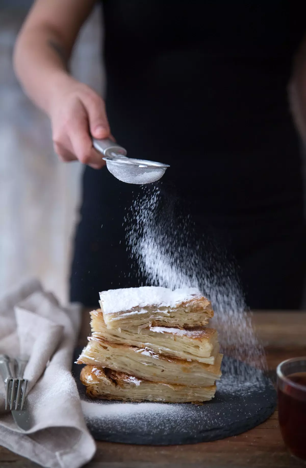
**Question:** What is the distance between the camera and the round slate board at pixel x=184, y=417 (centimetres)? Tell me briefly.
**Answer:** The depth is 78.1 centimeters.

**Question:** Looking at this photo, what's the depth of the layered pastry stack (centimetres)? Tell me briefly.
**Answer:** The depth is 80.5 centimeters.

**Question:** Estimate how far the layered pastry stack at pixel x=151, y=347 lies from the round slate board at pixel x=184, y=417 in the physical scene. Report lengths in centimetres. Tell me briefly.
**Answer:** ~8.2 centimeters

